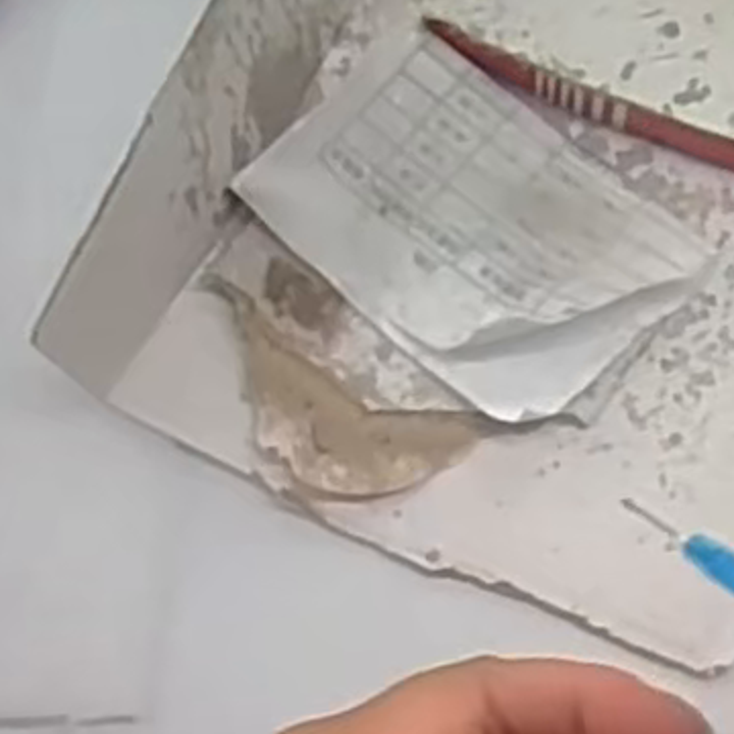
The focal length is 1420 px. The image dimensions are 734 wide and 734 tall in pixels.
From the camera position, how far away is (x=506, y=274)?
36.3cm

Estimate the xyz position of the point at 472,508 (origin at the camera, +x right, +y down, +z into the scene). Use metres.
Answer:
(0.026, 0.035, 0.352)

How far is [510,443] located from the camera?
356 mm

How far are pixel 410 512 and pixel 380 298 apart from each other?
0.06 m

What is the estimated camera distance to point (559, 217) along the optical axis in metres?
0.37

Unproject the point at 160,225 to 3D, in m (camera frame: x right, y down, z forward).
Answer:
(-0.051, -0.035, 0.351)

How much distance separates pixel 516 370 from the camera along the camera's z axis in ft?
1.17

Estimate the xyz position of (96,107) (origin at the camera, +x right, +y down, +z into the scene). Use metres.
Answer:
(-0.076, -0.073, 0.397)

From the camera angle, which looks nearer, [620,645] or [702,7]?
[620,645]

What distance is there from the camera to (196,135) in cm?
35.2

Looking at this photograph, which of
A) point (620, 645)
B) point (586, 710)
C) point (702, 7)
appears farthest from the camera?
point (702, 7)

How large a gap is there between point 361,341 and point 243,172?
0.178 feet

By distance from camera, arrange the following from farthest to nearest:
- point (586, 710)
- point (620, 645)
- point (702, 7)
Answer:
point (702, 7) > point (620, 645) > point (586, 710)

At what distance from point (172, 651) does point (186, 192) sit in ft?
0.37

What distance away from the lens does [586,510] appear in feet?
1.15

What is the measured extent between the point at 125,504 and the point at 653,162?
164mm

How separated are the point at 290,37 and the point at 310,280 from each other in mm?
66

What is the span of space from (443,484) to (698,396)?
6.8 centimetres

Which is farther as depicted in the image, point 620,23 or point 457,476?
point 620,23

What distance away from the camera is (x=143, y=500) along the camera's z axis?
0.36 m

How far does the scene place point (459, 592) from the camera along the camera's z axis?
1.141ft

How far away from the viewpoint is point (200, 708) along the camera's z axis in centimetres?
34.4

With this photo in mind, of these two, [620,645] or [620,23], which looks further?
[620,23]
